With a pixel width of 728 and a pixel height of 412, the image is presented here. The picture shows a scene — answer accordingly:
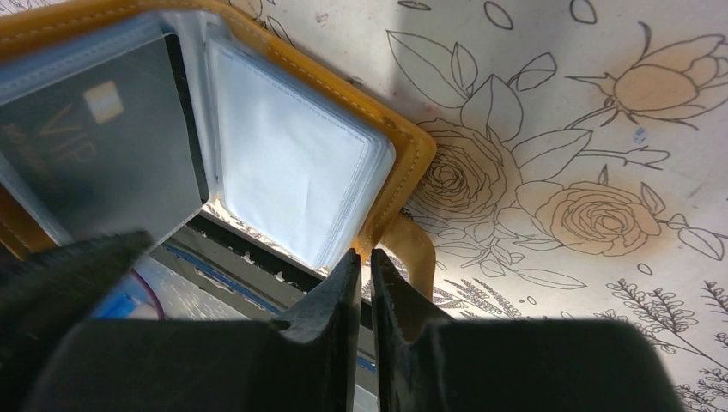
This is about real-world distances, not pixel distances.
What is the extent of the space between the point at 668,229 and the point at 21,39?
0.551ft

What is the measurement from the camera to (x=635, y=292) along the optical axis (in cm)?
10.8

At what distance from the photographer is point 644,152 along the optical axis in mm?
80

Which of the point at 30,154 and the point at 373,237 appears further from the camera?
the point at 373,237

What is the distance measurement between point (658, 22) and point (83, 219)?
16.3cm

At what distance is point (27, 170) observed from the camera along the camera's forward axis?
10.3 cm

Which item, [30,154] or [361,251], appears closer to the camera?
[30,154]

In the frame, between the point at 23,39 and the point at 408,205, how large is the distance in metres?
0.116

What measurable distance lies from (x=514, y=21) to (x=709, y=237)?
6.8 centimetres

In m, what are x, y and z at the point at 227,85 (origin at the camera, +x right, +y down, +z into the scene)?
(-0.046, -0.041, 0.121)

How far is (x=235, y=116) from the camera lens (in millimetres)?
129

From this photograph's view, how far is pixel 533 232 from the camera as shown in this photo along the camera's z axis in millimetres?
112

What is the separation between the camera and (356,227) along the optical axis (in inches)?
5.41

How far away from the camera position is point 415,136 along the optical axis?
105 millimetres

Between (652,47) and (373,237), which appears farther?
(373,237)

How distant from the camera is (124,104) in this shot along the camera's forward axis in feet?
0.380

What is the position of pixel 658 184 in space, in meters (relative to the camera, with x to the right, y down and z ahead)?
(0.066, -0.006, 0.084)

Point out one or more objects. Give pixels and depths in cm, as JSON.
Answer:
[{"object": "snap strap", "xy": [416, 249], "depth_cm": 13.2}]
